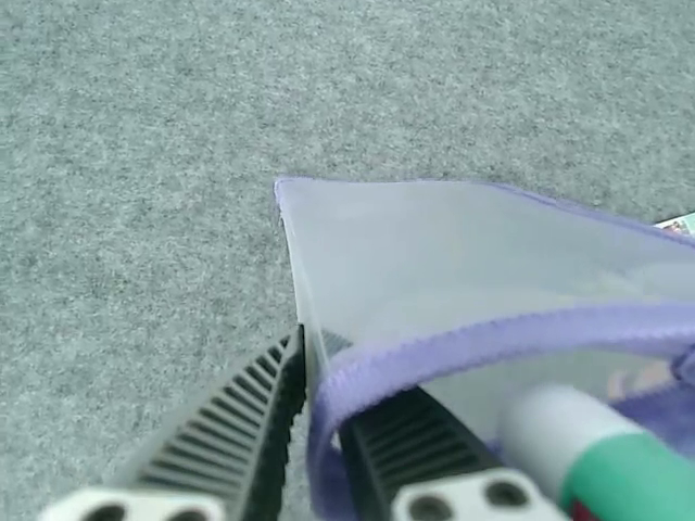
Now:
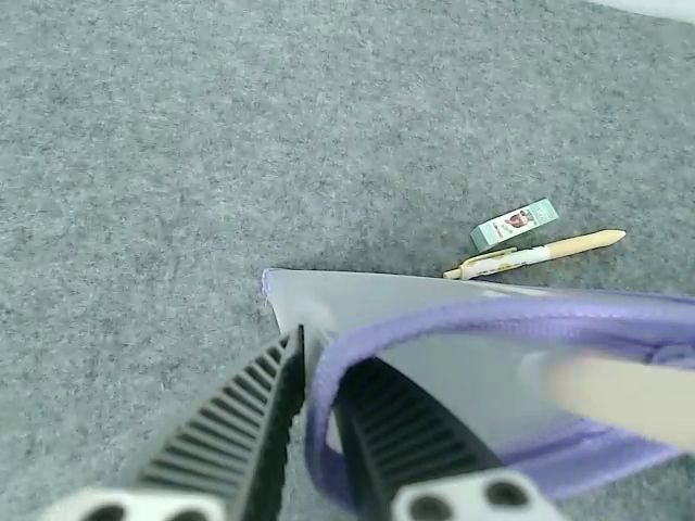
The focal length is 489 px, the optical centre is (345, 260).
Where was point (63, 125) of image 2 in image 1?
[188, 97]
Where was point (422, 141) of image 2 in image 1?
[561, 134]
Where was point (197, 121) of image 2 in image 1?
[318, 99]
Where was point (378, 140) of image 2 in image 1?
[510, 130]
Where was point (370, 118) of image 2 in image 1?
[503, 105]
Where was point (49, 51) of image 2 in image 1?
[177, 20]
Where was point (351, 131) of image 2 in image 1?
[481, 119]
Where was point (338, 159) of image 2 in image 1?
[464, 148]
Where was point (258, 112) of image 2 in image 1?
[383, 93]
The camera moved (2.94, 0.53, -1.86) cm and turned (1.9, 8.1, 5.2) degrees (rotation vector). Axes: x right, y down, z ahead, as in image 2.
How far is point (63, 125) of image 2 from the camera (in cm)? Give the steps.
In image 1: (188, 97)
Lens distortion: small
Without the rotation = (188, 97) rotated by (-1.9, -8.1, -5.2) degrees = (95, 124)
Shift in x = 95 - 63 = 32 px
Pixels from centre = 95 - 345 = -250 px
Depth = (focal length · move right - pixels from centre · move ahead) / shift = (489 · 2.94 - (-250) · (-1.86)) / 32 = (1437.66 - 465) / 32 = 972.66 / 32 = 30.4 cm
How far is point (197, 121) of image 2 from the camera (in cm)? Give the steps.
In image 1: (318, 99)
Lens distortion: small
Without the rotation = (318, 99) rotated by (-1.9, -8.1, -5.2) degrees = (234, 120)
Shift in x = 234 - 197 = 37 px
Pixels from centre = 234 - 345 = -111 px
Depth = (focal length · move right - pixels from centre · move ahead) / shift = (489 · 2.94 - (-111) · (-1.86)) / 37 = (1437.66 - 206.46) / 37 = 1231.2 / 37 = 33.3 cm
